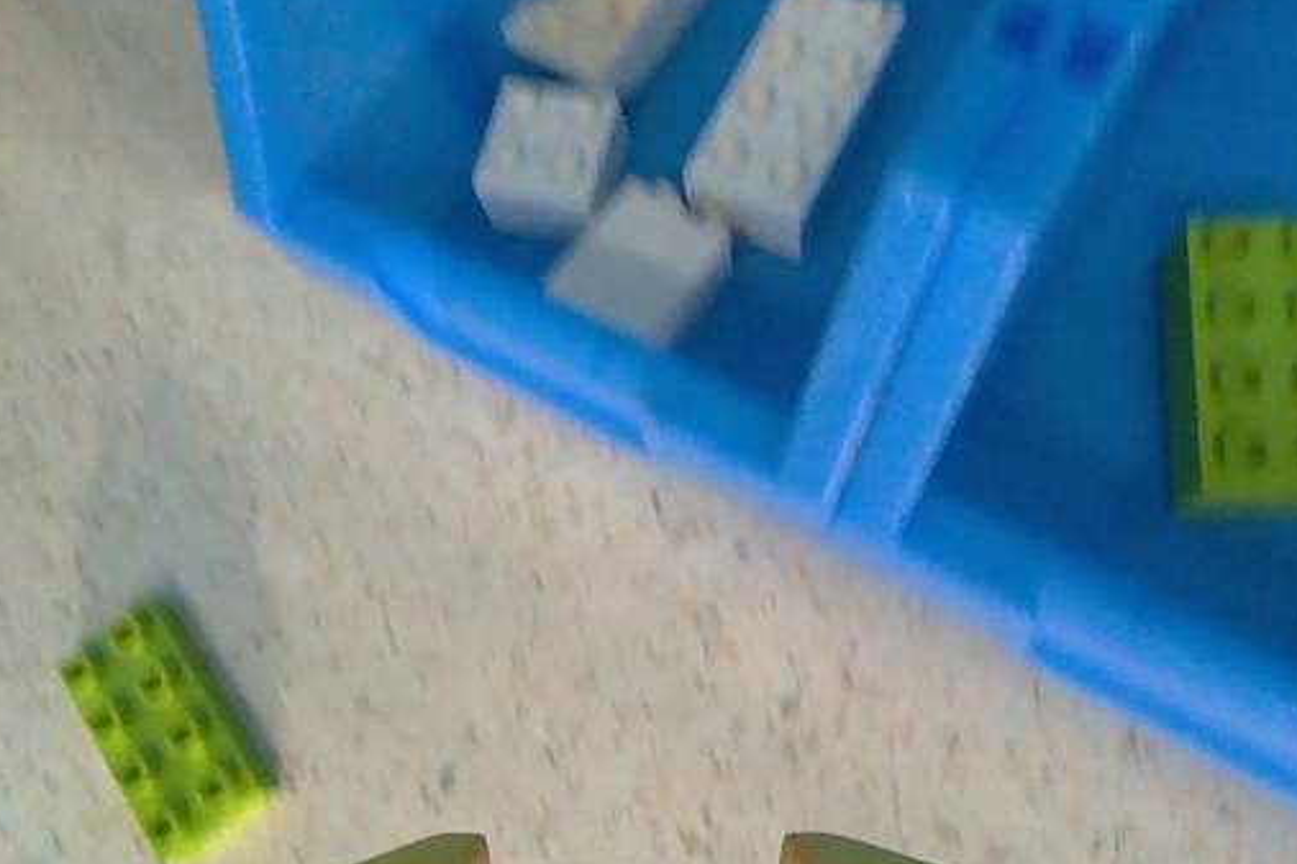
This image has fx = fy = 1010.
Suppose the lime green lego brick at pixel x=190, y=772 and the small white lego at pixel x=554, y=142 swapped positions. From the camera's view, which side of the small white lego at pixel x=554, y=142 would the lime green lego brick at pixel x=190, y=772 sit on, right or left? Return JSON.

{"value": "right"}

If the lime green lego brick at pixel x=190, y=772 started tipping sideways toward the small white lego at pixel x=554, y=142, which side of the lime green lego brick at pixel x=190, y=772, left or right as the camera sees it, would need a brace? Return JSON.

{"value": "right"}

